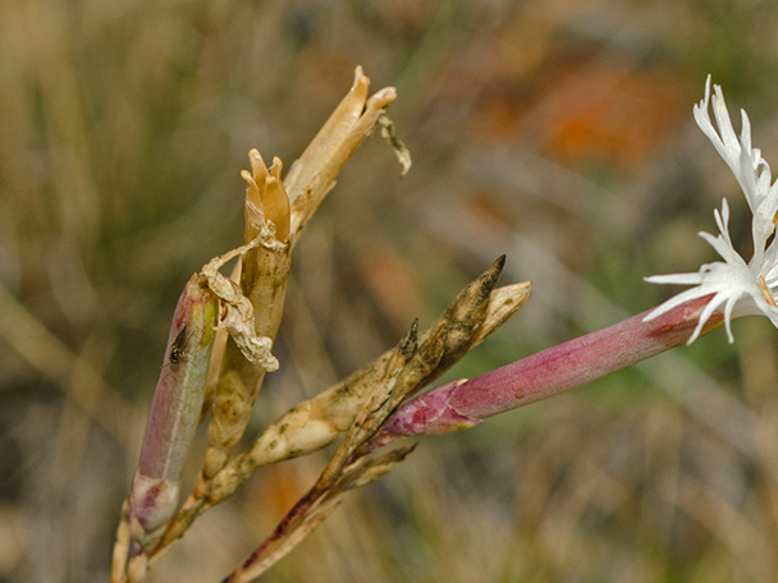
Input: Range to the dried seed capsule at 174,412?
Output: About 14.7 centimeters.
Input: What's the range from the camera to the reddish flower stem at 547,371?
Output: Somewhere near 14.0 centimeters.
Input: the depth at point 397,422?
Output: Estimated at 14.6 centimeters.
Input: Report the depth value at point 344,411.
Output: That's 14.5 centimeters.
